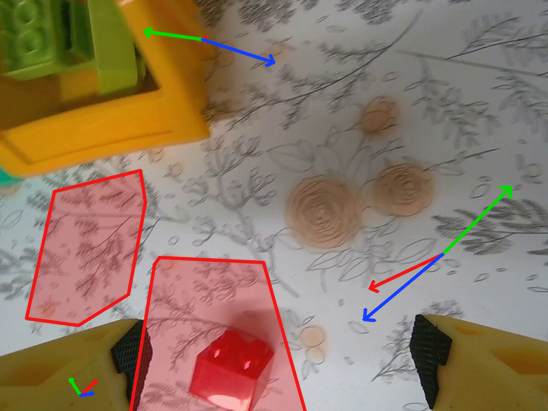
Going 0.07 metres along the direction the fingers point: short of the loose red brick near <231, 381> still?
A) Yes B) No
B) No
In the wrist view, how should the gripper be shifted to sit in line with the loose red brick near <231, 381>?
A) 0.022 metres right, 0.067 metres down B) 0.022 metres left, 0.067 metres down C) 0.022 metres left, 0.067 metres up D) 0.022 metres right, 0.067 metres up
B) 0.022 metres left, 0.067 metres down
